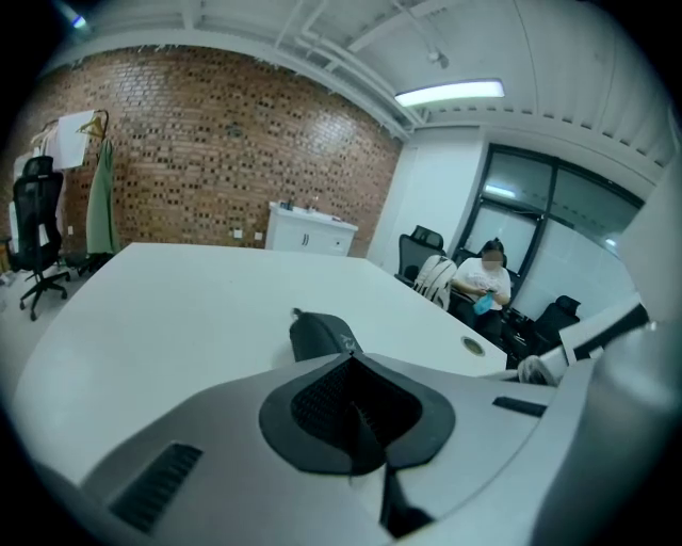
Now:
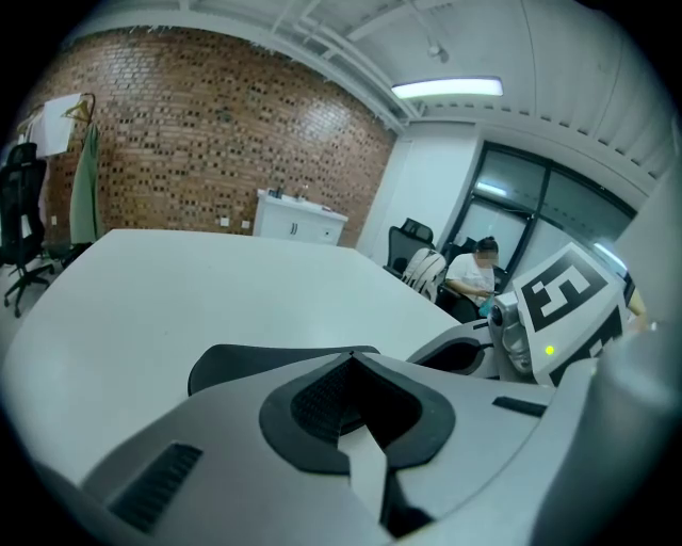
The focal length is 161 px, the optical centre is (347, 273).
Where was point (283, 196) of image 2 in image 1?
[295, 208]
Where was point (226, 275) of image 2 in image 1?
[247, 289]
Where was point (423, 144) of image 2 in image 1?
[429, 150]
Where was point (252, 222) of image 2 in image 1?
[264, 234]
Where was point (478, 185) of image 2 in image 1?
[487, 188]
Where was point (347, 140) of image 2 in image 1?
[355, 150]
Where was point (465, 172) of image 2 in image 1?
[472, 175]
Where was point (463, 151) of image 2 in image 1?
[469, 155]
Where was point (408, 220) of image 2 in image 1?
[418, 227]
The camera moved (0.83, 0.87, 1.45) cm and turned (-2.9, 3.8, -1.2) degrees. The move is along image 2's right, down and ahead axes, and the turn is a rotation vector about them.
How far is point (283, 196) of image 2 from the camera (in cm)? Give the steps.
Same point in image 1: (295, 208)
Lens distortion: too large to triangulate
Estimated depth ≈ 173.9 cm
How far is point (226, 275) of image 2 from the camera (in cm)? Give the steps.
Same point in image 1: (247, 289)
Lens distortion: too large to triangulate
Estimated depth ≈ 23.8 cm
